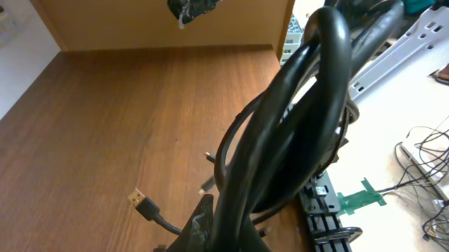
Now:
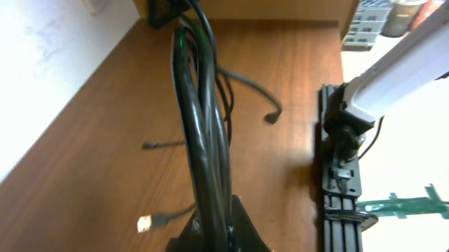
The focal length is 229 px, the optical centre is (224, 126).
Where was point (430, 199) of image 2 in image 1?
[367, 191]
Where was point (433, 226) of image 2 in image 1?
[376, 214]
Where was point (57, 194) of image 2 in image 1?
out of view
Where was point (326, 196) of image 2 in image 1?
[309, 218]
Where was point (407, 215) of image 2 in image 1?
[354, 210]
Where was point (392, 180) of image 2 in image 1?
[336, 181]
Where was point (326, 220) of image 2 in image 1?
[316, 245]
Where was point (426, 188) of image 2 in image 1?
[362, 182]
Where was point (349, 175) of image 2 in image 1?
[324, 191]
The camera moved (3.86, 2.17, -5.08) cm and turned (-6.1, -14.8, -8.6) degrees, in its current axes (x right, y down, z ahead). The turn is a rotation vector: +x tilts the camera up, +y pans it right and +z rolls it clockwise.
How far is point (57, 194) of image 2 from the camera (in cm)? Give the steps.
In image 1: out of view, so can't triangulate
Depth by eye ≈ 52.0 cm
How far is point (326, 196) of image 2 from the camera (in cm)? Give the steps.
In image 1: (309, 218)
Lens distortion: small
With the camera's turn undone = (309, 218) rotated by (6.1, 14.8, 8.6) degrees = (364, 218)
Disparity in x = 364 - 326 = 38 px
Pixels from centre = 364 - 224 = 140 px
Depth = (focal length * move right - pixels from centre * move ahead) / disparity = (229 * 3.86 - 140 * (-5.08)) / 38 = (883.94 - (-711.2)) / 38 = 1595.14 / 38 = 42.0 cm
